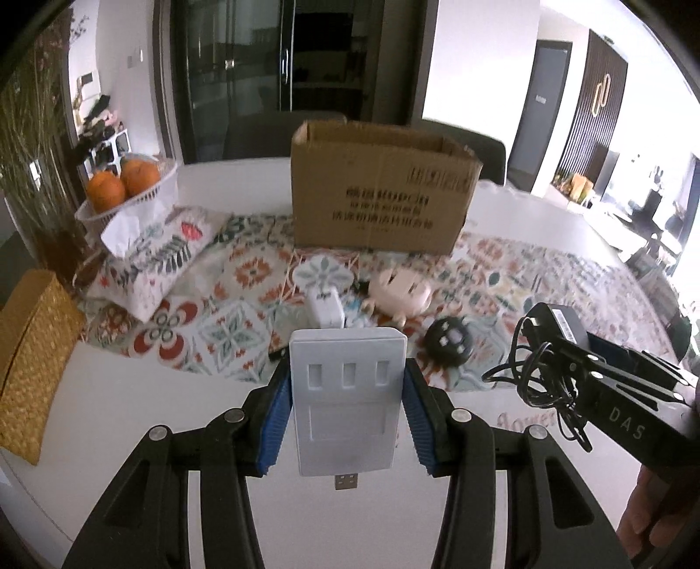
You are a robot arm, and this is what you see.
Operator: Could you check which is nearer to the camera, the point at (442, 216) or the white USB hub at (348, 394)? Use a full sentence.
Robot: Of the point at (442, 216) and the white USB hub at (348, 394), the one in front from the camera's view is the white USB hub at (348, 394).
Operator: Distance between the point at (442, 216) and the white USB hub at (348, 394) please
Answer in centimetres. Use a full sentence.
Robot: Going straight from the point at (442, 216) to the white USB hub at (348, 394) covers 29.6 cm.
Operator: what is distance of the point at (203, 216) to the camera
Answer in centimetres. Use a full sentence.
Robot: From where the picture was taken, the point at (203, 216) is about 34.3 cm away.
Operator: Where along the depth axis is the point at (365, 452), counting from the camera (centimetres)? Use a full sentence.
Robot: The range from the camera to the point at (365, 452) is 10.0 cm.
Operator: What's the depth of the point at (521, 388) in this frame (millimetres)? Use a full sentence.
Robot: Looking through the camera, the point at (521, 388) is about 141 mm away.
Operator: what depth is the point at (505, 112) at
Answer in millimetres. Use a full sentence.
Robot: The camera sees the point at (505, 112) at a depth of 1068 mm.
